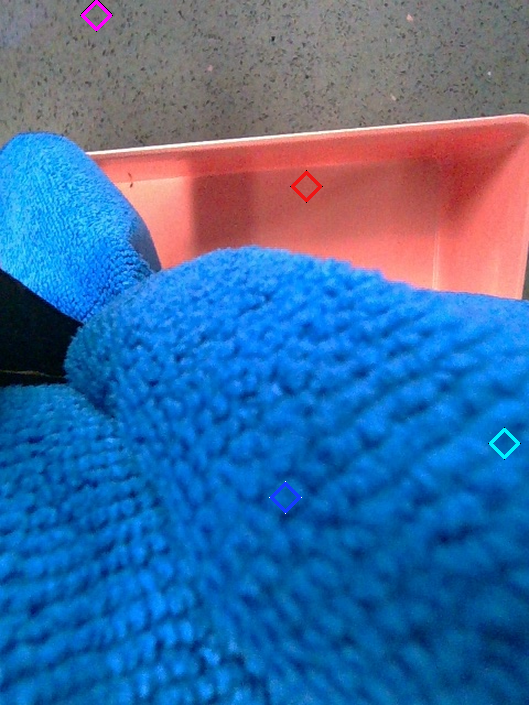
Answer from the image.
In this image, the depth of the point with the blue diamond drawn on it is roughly 0.050 m.
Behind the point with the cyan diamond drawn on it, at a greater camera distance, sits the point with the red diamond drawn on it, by 0.284 m.
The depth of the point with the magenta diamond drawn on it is 0.286 m.
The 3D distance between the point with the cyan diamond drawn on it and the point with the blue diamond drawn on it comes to 0.024 m.
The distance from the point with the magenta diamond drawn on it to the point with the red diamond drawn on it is 0.178 m.
